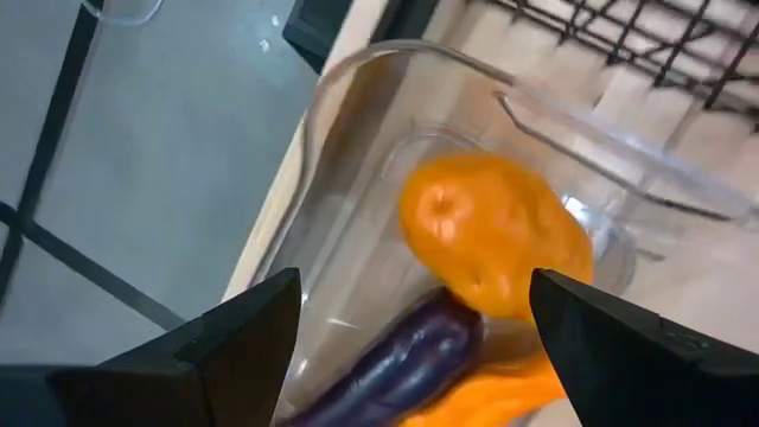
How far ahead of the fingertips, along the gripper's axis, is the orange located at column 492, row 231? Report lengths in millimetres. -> The along-axis distance from the fingertips to the orange located at column 492, row 231 works out to 49 millimetres.
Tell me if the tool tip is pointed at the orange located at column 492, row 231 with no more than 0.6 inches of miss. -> Nope.
